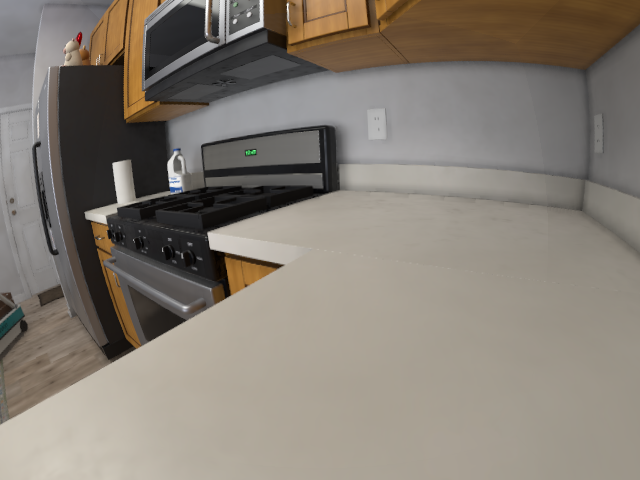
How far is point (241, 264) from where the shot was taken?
59.6 centimetres

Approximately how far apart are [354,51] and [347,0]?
177 mm

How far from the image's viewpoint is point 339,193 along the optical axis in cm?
101.9

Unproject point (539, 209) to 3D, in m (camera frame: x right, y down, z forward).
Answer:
(0.643, -0.089, 0.679)

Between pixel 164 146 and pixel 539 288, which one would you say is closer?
pixel 539 288

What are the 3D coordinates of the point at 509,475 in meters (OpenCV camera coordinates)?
(0.098, 0.122, 0.092)

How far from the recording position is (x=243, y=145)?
1195 mm

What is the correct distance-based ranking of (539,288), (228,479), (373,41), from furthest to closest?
(373,41), (539,288), (228,479)

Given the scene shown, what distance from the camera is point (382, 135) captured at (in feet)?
3.162

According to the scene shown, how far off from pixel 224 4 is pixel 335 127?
0.612m

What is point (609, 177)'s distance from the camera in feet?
1.569

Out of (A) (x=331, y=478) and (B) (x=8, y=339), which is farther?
(B) (x=8, y=339)

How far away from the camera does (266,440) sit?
0.450 feet

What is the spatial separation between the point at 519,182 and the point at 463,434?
87.9 centimetres

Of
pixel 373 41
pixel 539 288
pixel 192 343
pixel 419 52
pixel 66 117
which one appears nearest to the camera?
pixel 192 343

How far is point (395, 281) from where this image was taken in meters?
0.330

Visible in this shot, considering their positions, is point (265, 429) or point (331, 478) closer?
point (331, 478)

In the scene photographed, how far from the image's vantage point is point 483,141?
0.794 metres

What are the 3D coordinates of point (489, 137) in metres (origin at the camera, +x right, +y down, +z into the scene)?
(0.542, -0.328, 0.780)

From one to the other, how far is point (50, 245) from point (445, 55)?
2328mm

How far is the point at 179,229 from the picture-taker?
682mm

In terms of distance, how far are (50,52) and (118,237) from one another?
2.102 metres

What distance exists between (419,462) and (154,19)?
152.2 centimetres
